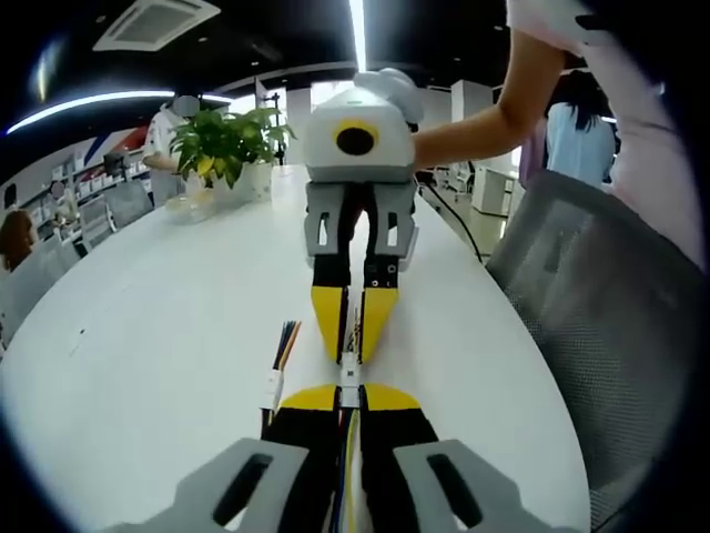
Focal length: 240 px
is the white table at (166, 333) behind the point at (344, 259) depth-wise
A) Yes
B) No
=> A
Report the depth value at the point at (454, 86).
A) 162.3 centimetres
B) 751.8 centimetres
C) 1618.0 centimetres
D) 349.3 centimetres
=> D
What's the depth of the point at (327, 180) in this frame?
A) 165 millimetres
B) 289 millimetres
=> A
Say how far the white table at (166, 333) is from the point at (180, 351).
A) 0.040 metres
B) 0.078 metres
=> A
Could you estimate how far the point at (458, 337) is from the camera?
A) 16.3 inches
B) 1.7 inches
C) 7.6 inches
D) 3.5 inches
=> C
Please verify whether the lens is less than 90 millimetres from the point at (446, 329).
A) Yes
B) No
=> B
